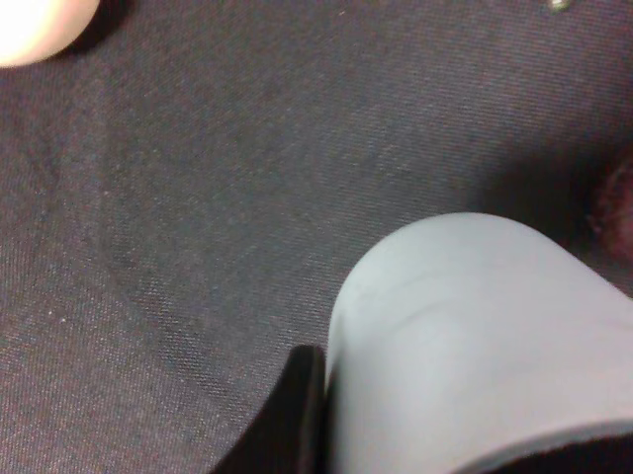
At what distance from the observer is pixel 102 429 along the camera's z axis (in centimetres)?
31.7

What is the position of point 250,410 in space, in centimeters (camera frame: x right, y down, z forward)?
(-3.4, 9.1, 31.1)

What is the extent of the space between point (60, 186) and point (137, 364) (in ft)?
0.317

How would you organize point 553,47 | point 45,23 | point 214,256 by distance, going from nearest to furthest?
point 45,23 < point 553,47 < point 214,256

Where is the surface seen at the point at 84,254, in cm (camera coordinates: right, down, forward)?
(-11.3, 1.0, 29.7)

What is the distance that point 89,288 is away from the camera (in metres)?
0.300

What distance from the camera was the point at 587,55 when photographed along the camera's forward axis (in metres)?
0.264

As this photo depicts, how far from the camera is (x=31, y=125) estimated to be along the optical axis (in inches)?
11.18

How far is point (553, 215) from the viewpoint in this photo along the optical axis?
0.280 metres

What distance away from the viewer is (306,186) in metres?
0.283

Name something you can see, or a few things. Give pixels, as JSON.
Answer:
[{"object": "cup", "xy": [475, 337]}]

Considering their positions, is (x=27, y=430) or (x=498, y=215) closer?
(x=498, y=215)

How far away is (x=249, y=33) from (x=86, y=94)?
0.081m

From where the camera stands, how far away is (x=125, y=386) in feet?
1.021

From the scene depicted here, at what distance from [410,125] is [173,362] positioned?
6.54 inches

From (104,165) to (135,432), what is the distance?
0.140 m

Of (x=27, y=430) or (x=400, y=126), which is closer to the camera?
(x=400, y=126)

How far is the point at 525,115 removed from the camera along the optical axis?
271 millimetres
